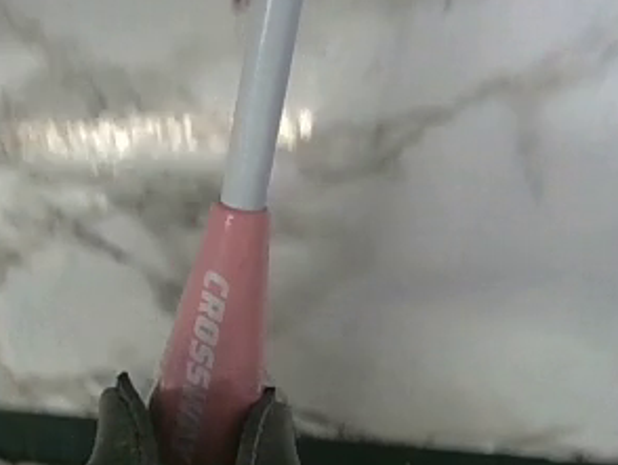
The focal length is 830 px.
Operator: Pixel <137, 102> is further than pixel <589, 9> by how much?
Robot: 2.5 cm
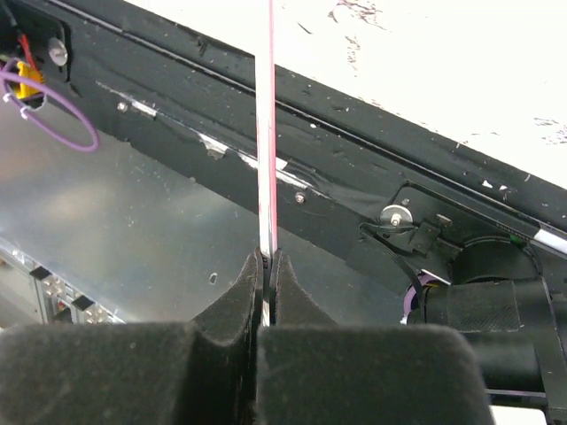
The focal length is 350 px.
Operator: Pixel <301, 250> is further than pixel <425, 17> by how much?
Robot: 14.3 cm
